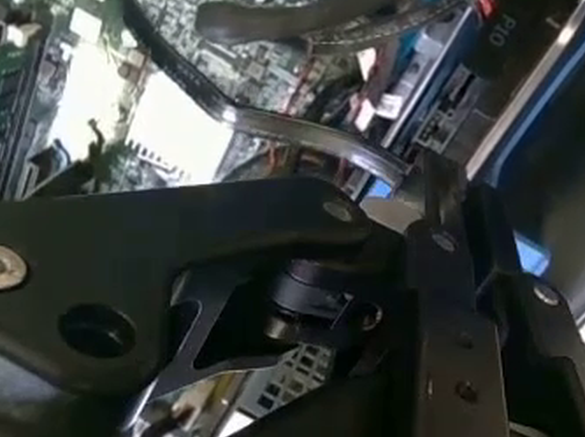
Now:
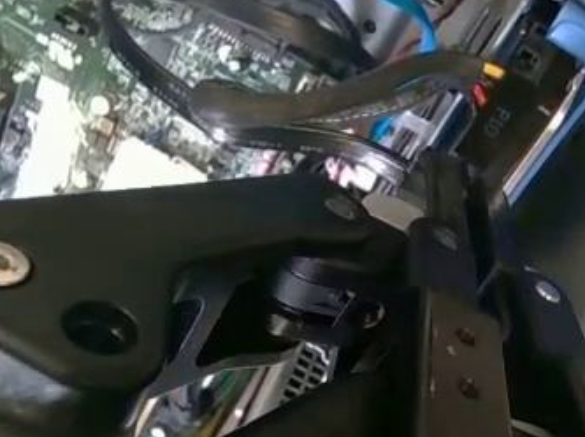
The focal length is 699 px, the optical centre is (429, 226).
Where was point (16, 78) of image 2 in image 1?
[51, 10]
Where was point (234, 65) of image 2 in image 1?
out of view
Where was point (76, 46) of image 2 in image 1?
out of view
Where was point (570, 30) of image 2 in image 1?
out of view
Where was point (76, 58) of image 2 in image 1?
out of view
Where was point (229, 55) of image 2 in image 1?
out of view
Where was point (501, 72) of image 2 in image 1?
out of view
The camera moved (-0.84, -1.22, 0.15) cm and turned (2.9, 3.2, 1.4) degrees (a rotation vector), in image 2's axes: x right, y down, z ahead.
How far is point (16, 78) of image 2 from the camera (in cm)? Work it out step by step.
In image 1: (51, 10)
Lens distortion: small
Corrected for the turn = (51, 10) rotated by (-2.9, -3.2, -1.4) degrees = (0, 52)
Parallax in y = 52 - 78 = -26 px
Pixels from centre = 52 - 226 = -174 px
Depth = (focal length × move down - pixels from centre × move ahead) / parallax = (699 × (-1.22) - (-174) × 0.15) / (-26) = (-852.78 - (-26.1)) / (-26) = -826.68 / (-26) = 31.8 cm
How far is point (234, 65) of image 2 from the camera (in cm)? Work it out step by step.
In image 1: out of view, so can't triangulate
Depth by eye ≈ 29.9 cm
